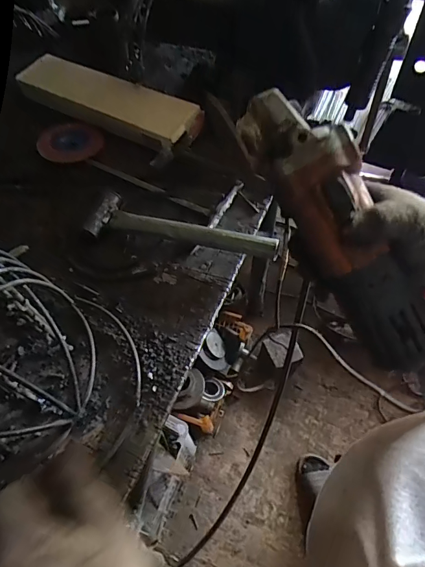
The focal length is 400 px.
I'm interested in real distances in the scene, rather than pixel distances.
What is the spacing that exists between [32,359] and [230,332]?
0.91 metres

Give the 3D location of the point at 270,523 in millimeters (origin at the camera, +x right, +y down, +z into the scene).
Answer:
(159, 657, 1104)

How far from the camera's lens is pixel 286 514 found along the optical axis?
1119 millimetres

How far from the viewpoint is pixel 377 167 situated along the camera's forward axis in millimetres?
1496

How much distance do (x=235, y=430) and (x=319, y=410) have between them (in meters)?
0.27

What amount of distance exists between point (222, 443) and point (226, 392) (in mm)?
149

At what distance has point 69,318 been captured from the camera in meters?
0.45

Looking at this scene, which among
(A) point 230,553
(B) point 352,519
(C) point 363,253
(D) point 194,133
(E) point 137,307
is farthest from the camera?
(A) point 230,553

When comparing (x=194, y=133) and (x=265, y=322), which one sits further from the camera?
(x=265, y=322)

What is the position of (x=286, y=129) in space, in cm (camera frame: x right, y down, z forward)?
(5.7, -11.9, 31.1)

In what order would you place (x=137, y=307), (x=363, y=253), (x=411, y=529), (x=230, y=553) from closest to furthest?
(x=411, y=529) → (x=363, y=253) → (x=137, y=307) → (x=230, y=553)

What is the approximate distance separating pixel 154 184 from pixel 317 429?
0.98m

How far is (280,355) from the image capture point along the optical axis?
1.24m

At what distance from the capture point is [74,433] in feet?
1.24

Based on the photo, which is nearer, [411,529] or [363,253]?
[411,529]

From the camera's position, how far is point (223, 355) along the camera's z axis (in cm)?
123.1

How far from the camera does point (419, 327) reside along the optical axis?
33.9 centimetres

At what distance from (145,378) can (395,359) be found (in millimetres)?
233

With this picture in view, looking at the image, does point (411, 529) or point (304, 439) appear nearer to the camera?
point (411, 529)

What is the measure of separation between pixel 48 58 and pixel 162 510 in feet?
3.16

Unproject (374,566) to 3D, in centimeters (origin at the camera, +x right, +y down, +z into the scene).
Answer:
(9.3, 16.3, 23.3)

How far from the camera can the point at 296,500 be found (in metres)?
1.14

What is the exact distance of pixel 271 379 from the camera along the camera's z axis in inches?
50.81
